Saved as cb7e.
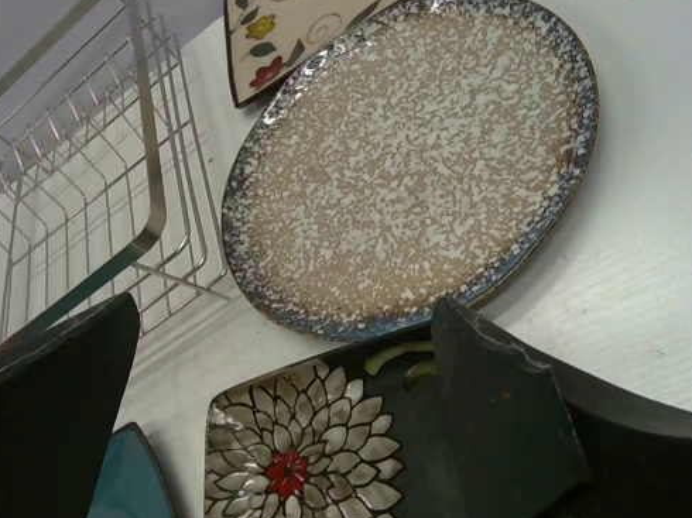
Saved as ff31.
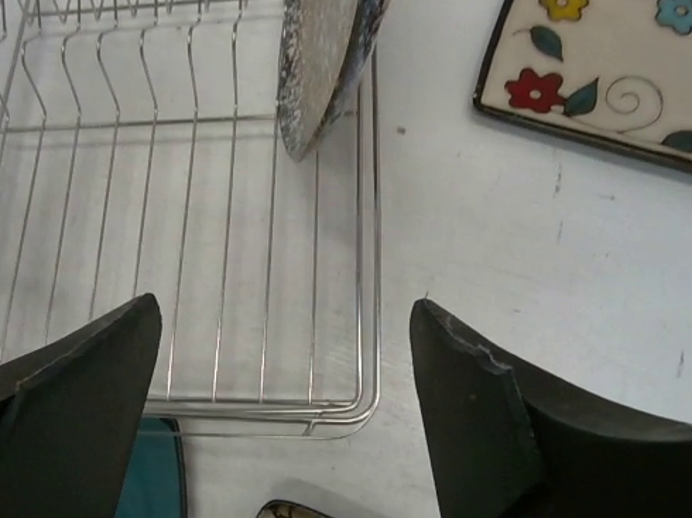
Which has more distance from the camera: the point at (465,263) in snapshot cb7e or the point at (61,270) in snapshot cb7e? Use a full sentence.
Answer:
When the point at (61,270) in snapshot cb7e and the point at (465,263) in snapshot cb7e are compared by camera distance, the farther is the point at (61,270) in snapshot cb7e.
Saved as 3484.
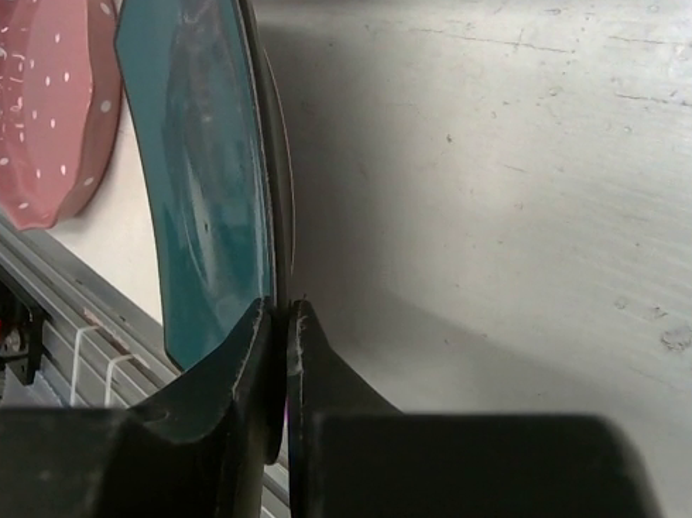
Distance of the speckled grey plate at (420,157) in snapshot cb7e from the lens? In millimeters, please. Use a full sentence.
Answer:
Judging by eye, the speckled grey plate at (420,157) in snapshot cb7e is 376 mm from the camera.
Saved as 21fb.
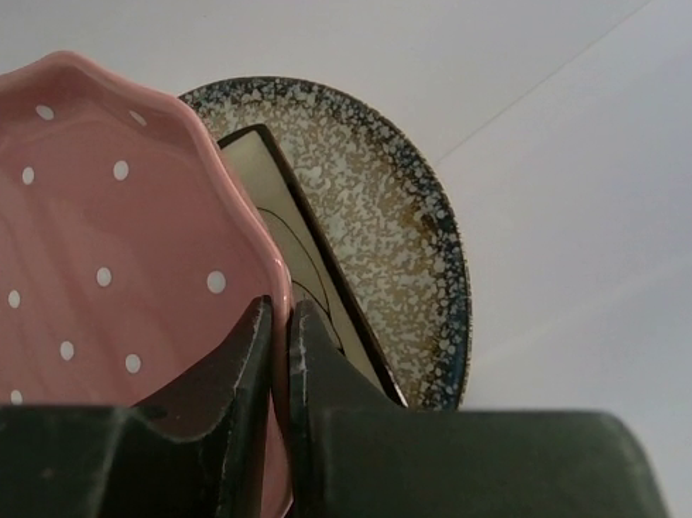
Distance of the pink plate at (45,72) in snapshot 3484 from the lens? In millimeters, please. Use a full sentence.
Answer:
The depth of the pink plate at (45,72) in snapshot 3484 is 357 mm.
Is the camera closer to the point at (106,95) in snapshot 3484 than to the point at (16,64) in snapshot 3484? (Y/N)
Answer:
Y.
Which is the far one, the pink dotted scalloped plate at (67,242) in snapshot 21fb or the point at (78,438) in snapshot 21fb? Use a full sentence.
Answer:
When the pink dotted scalloped plate at (67,242) in snapshot 21fb and the point at (78,438) in snapshot 21fb are compared by camera distance, the farther is the pink dotted scalloped plate at (67,242) in snapshot 21fb.
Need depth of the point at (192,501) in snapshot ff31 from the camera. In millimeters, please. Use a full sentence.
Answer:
The camera is separated from the point at (192,501) in snapshot ff31 by 338 mm.
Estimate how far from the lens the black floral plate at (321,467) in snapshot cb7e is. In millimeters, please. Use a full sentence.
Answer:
The z-distance from the camera to the black floral plate at (321,467) in snapshot cb7e is 316 mm.
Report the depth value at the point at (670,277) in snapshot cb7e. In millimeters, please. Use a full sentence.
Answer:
The depth of the point at (670,277) in snapshot cb7e is 275 mm.
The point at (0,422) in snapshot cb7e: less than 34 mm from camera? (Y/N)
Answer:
N.
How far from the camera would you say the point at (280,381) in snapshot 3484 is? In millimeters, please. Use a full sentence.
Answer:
Measured from the camera, the point at (280,381) in snapshot 3484 is 89 mm away.
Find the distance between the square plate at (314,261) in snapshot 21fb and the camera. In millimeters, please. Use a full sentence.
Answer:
The square plate at (314,261) in snapshot 21fb lies at roughly 275 mm from the camera.
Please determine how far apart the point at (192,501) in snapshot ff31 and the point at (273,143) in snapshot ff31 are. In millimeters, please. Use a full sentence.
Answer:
distance from the point at (192,501) in snapshot ff31 to the point at (273,143) in snapshot ff31 is roughly 249 mm
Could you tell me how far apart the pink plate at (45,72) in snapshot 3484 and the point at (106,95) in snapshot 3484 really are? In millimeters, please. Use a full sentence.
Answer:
The distance of the pink plate at (45,72) in snapshot 3484 from the point at (106,95) in snapshot 3484 is about 98 mm.
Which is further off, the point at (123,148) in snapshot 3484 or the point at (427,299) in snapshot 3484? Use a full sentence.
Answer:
Of the point at (123,148) in snapshot 3484 and the point at (427,299) in snapshot 3484, the one with the larger depth is the point at (123,148) in snapshot 3484.
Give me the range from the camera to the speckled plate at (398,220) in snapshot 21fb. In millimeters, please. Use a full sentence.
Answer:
The z-distance from the camera to the speckled plate at (398,220) in snapshot 21fb is 289 mm.
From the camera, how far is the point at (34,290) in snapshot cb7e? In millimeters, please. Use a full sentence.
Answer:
The point at (34,290) in snapshot cb7e lies at roughly 588 mm from the camera.
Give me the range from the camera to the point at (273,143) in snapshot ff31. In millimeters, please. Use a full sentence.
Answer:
The z-distance from the camera to the point at (273,143) in snapshot ff31 is 405 mm.
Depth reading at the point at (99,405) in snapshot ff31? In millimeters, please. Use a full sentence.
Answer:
Looking through the camera, the point at (99,405) in snapshot ff31 is about 105 mm away.
